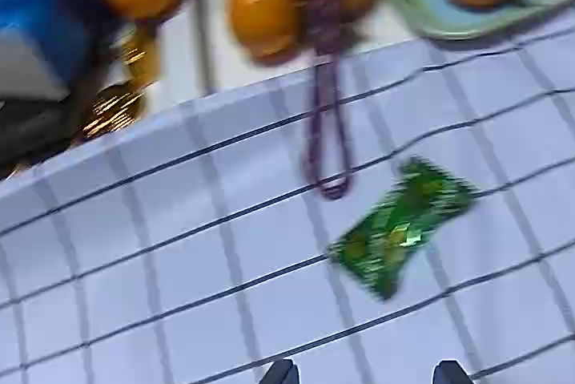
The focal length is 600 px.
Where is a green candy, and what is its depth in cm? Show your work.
Pixel: (376, 249)
Edges: (356, 277), (446, 173)
Size in the image = √((446 − 356)² + (277 − 173)²) = 138 px
Physical size ≈ 5.5 cm
Depth = focal length × physical size ÷ size in the image = 600 × 5.5 ÷ 138 = 23.9 cm
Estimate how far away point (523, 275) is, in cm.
23.0
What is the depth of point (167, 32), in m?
0.306
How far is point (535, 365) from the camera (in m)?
0.214
